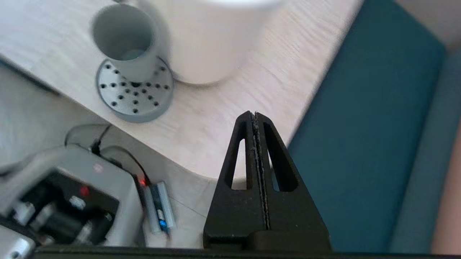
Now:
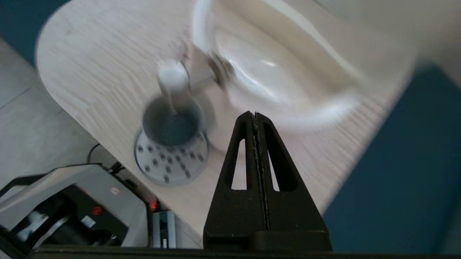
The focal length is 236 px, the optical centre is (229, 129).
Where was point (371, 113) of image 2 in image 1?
[330, 35]
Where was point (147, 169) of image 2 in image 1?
[114, 104]
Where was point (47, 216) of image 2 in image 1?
[30, 203]
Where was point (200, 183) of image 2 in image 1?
[172, 117]
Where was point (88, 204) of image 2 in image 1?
[73, 186]
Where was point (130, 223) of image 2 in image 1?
[120, 196]
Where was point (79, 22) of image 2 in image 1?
out of view
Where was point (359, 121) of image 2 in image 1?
[320, 44]
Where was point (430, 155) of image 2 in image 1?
[396, 85]
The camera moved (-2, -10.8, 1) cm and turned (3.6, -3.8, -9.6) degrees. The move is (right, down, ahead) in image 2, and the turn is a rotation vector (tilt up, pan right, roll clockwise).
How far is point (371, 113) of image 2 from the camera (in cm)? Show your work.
Same point in image 1: (330, 35)
Lens distortion: small
With the camera's turn undone = (330, 35) rotated by (-3.6, 3.8, 9.6) degrees = (360, 68)
Parallax in y = 68 − 113 = -45 px
Pixels from centre = 68 − 129 = -61 px
Depth = (focal length × move down − pixels from centre × move ahead) ÷ parallax = (236 × (-10.8) − (-61) × 1) ÷ (-45) = (-2548.8 − (-61)) ÷ (-45) = -2487.8 ÷ (-45) = 55.3 cm
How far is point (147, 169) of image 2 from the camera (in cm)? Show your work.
Same point in image 1: (114, 104)
Lens distortion: small
With the camera's turn undone = (114, 104) rotated by (-3.6, 3.8, 9.6) degrees = (138, 103)
Parallax in y = 103 − 169 = -66 px
Pixels from centre = 103 − 129 = -26 px
Depth = (focal length × move down − pixels from centre × move ahead) ÷ parallax = (236 × (-10.8) − (-26) × 1) ÷ (-66) = (-2548.8 − (-26)) ÷ (-66) = -2522.8 ÷ (-66) = 38.2 cm
